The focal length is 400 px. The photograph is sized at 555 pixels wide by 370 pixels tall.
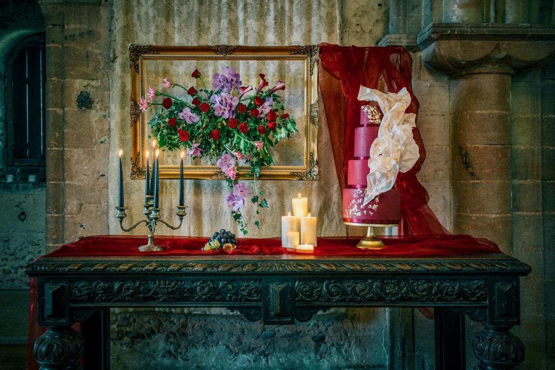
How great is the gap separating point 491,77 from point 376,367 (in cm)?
230

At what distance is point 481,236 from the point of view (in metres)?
2.75

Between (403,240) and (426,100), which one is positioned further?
(426,100)

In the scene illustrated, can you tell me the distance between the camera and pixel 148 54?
295 centimetres

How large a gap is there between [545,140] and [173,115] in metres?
2.75

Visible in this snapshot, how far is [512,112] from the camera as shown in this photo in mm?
2959

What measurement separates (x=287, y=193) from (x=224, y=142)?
0.67 meters

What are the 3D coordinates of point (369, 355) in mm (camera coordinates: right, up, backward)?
(717, -1325, -3066)

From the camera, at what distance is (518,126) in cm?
296

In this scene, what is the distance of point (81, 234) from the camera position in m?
3.03

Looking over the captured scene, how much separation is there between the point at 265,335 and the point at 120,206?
5.35 feet

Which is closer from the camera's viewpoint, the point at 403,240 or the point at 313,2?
the point at 403,240

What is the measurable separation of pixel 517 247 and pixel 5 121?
21.4 feet

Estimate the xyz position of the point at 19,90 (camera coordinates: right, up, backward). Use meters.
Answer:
(-3.87, 1.42, -5.93)

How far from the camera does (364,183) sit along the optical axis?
2.24 meters

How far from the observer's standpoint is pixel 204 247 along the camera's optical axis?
2.22 m

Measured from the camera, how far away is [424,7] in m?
2.89

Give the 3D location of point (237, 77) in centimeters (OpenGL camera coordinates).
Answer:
(-27, 71, -261)

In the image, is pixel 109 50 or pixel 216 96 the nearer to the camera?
pixel 216 96

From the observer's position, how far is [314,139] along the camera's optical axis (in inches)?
117

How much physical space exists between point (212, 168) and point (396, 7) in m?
1.84
